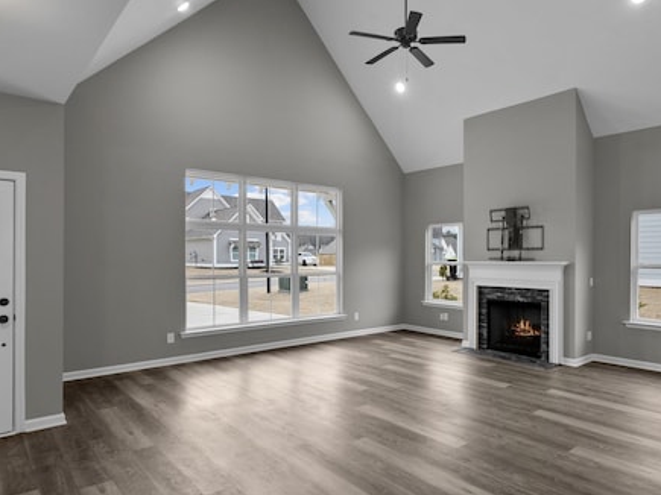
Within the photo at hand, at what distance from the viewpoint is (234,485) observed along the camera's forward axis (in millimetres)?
2787

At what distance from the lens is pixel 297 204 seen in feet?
23.7

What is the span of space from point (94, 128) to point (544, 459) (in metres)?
5.78

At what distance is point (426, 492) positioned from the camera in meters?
2.54

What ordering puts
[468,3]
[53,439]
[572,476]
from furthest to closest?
1. [468,3]
2. [53,439]
3. [572,476]

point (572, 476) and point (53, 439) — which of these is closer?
point (572, 476)

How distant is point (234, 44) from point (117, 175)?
2.49 m

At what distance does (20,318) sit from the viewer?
152 inches

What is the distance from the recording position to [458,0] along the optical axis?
17.4 ft

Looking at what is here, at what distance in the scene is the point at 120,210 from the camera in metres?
5.71

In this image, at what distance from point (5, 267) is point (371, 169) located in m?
5.56

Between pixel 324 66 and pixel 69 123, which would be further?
pixel 324 66

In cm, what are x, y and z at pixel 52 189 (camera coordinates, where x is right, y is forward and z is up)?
(-228, 399, 48)

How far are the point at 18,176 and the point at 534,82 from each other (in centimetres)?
569

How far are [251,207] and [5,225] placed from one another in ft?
10.9

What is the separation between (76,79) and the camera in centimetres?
347

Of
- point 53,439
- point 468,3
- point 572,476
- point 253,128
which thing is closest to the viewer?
point 572,476

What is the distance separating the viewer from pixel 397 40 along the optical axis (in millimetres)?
4345

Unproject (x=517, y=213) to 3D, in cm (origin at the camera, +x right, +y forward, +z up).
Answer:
(267, 594, 48)

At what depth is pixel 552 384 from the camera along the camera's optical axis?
456 cm

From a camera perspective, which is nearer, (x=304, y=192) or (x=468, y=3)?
(x=468, y=3)

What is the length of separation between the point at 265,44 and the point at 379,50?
170 cm

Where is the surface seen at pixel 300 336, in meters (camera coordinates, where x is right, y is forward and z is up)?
(-0.45, 7.10, -1.44)
